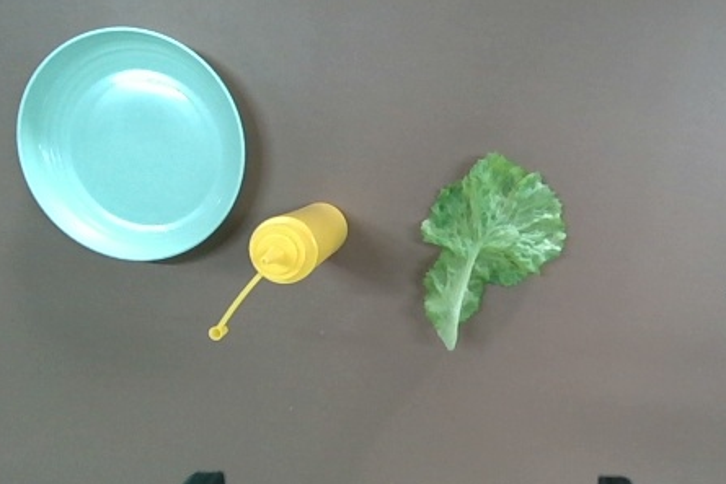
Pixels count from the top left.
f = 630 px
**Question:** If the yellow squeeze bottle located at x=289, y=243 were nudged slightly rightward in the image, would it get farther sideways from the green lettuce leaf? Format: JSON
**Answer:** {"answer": "no"}

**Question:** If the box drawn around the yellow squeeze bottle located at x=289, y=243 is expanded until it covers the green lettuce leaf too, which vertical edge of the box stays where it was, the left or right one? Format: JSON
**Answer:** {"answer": "left"}

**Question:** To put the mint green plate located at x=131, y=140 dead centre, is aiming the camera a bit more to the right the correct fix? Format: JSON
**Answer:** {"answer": "no"}

